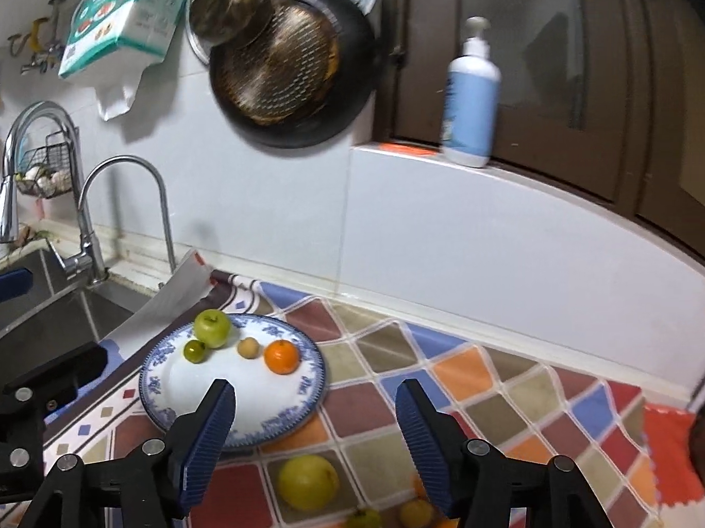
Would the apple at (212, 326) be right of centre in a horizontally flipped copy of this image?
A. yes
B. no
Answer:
A.
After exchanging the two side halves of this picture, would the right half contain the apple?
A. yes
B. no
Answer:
A.
